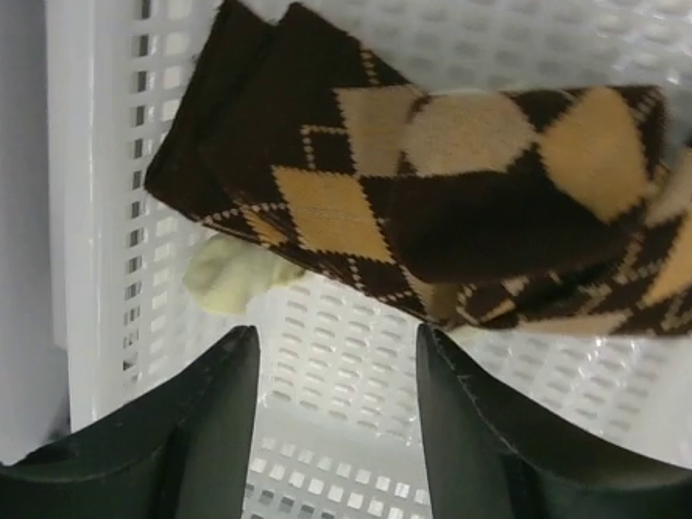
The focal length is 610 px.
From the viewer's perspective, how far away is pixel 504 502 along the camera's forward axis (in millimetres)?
70

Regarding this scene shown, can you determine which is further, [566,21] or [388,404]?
[388,404]

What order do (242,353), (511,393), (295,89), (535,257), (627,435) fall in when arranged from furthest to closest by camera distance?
(627,435)
(295,89)
(535,257)
(242,353)
(511,393)

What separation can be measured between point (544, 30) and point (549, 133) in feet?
0.21

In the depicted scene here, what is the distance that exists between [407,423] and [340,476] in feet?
0.16

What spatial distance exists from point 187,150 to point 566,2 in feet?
0.47

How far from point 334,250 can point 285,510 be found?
16.0 cm

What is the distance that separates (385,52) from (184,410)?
188 mm

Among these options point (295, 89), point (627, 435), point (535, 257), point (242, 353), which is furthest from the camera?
point (627, 435)

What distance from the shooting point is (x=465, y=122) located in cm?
18.8

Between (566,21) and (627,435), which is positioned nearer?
(566,21)

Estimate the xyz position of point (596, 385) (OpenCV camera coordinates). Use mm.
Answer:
(115, 58, 281)

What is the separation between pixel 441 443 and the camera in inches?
4.43

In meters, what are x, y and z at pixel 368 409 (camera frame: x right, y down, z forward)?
(0.012, 0.079, 0.321)

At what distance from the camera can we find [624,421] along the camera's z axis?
285 millimetres

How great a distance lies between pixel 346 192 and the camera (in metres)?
0.23

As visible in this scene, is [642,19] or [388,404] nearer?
[642,19]

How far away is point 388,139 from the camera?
8.73 inches

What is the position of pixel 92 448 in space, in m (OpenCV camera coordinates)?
(-0.031, 0.023, 0.074)

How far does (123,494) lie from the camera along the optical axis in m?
0.06

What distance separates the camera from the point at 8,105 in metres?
0.29

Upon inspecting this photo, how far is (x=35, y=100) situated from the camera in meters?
0.30

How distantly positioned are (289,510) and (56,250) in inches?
7.17
